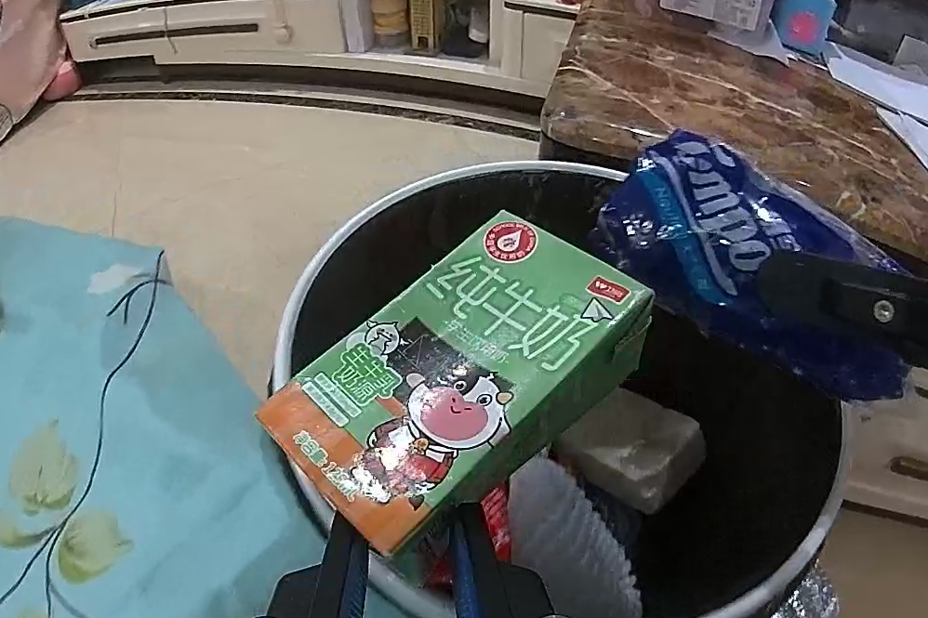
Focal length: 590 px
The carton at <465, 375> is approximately 44 mm in width.
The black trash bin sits 220 mm from the camera.
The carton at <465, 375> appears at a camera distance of 116 mm.
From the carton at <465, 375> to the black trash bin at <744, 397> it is 169 mm.
